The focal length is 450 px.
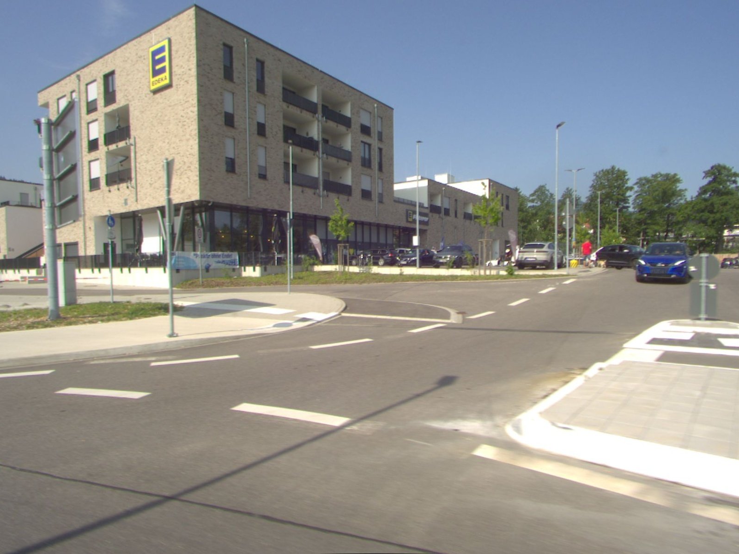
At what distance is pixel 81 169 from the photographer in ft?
37.3

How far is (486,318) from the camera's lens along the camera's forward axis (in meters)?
13.2

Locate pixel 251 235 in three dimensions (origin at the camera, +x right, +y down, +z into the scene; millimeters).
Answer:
(-9528, -3241, 36811)

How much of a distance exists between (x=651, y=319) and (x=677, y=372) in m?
6.83

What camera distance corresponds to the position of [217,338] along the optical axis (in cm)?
1018

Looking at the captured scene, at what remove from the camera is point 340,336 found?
10.6 meters

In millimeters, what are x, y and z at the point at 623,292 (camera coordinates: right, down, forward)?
(9674, 549, 17120)

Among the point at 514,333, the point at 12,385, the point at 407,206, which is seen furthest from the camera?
the point at 407,206

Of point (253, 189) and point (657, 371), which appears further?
point (253, 189)

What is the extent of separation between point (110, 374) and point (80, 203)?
6125 mm

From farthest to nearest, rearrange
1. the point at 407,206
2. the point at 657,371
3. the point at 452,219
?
1. the point at 452,219
2. the point at 407,206
3. the point at 657,371

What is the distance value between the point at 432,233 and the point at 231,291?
3847cm

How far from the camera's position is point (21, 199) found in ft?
176

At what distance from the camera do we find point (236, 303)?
651 inches

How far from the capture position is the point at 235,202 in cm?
3253

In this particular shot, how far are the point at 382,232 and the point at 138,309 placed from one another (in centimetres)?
3801

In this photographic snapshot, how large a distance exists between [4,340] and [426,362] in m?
8.82

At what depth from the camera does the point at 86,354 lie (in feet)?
28.3

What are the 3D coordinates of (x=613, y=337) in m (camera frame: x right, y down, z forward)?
(5.24, 1.26, 9.66)

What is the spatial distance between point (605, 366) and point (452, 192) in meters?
57.3

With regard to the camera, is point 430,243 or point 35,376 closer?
point 35,376

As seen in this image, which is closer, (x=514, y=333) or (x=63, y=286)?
(x=514, y=333)

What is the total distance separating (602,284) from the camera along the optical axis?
19.3 meters
